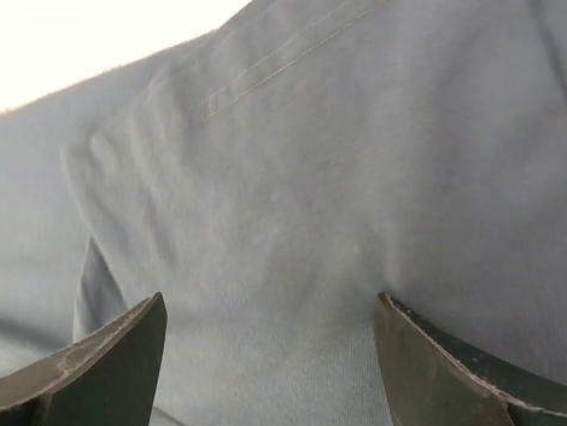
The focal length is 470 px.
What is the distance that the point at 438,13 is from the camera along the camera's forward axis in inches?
5.56

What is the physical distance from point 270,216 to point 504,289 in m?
0.081

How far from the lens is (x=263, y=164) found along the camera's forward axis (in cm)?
17.5

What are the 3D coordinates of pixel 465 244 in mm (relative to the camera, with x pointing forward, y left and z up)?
(137, -53, -9)

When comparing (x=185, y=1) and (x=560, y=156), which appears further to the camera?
(x=185, y=1)

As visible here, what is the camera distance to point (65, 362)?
91 millimetres

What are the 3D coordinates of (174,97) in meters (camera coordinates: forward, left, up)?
(0.200, 0.046, 0.048)

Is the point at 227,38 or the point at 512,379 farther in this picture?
the point at 227,38

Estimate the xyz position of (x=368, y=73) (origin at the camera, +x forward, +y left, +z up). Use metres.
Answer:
(0.155, -0.027, 0.045)

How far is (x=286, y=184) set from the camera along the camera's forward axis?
0.560 ft

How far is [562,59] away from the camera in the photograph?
0.415 ft

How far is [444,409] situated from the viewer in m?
0.090

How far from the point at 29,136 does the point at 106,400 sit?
216 millimetres

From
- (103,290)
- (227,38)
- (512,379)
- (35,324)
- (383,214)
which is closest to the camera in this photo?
(512,379)

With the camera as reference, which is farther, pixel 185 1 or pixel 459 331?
pixel 185 1

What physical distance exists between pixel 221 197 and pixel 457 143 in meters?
0.089

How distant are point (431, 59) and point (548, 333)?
0.277 ft

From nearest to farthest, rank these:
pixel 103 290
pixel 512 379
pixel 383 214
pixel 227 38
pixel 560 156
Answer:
pixel 512 379 → pixel 560 156 → pixel 383 214 → pixel 227 38 → pixel 103 290

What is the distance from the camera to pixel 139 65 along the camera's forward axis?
21.4 cm

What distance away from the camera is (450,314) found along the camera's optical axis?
140 mm

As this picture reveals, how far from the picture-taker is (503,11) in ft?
0.438

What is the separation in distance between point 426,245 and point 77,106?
0.188m

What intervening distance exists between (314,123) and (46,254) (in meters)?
0.179
